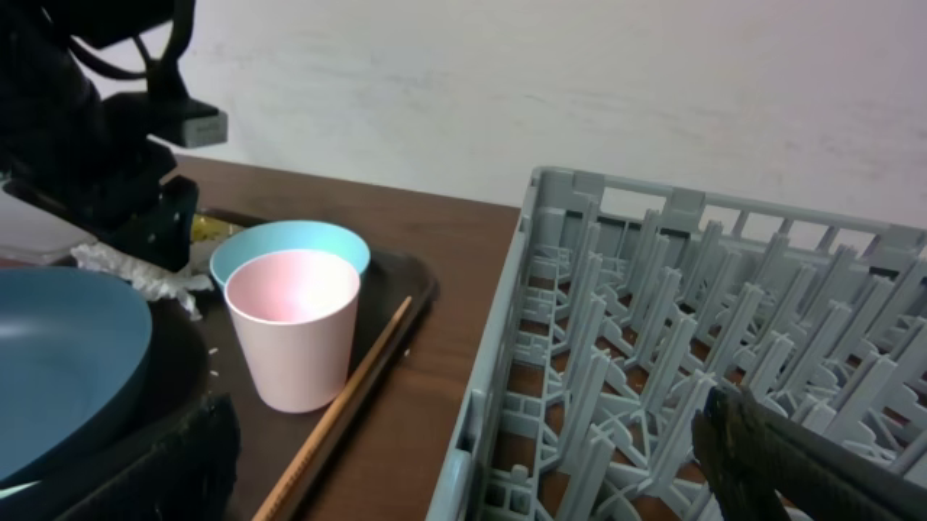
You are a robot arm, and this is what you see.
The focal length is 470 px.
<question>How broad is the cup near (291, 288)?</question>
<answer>0.062m</answer>
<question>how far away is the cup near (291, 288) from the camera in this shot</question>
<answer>0.303m</answer>
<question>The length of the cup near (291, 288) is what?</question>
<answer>0.099m</answer>
